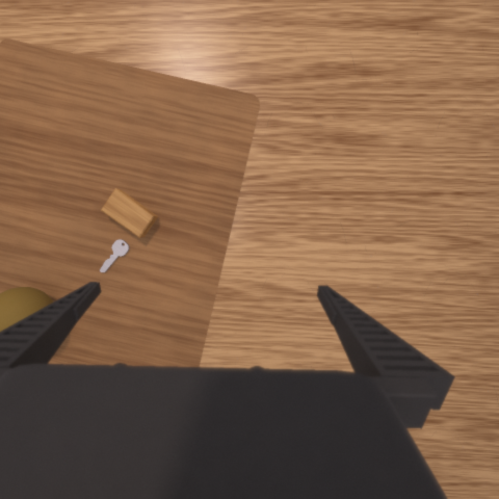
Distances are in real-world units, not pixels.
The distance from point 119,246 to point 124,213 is 4.4 cm.
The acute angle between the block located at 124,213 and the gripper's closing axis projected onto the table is 35°.
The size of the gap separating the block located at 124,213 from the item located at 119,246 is 1.7 cm.
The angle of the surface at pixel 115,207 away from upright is 90°.
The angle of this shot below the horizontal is 84°.
